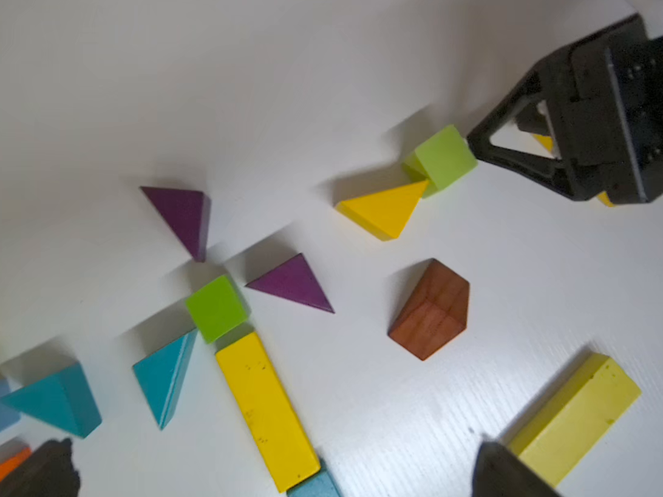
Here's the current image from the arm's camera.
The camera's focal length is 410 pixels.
For the green cube at [215, 305], what's the left/right correction for the gripper? Write numbers in words. left: three centimetres
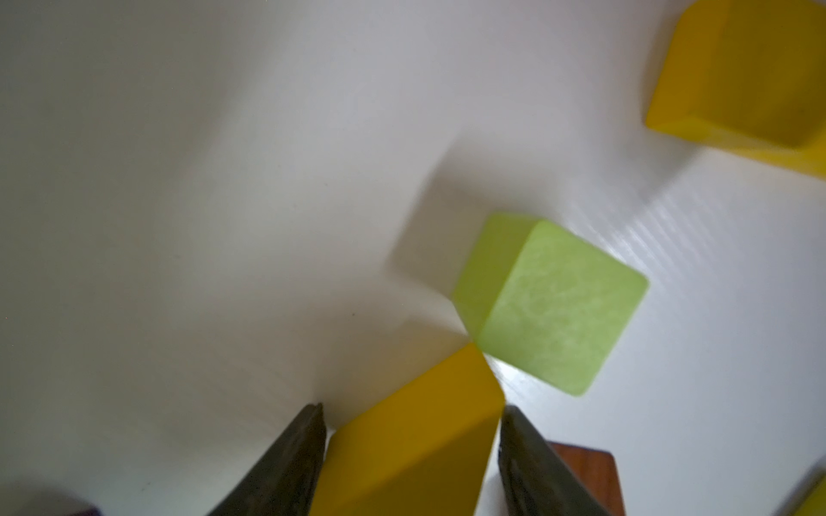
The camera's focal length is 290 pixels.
For the yellow block at [738, 99], what's the left/right correction for the gripper? Write numbers in words. right: seven centimetres
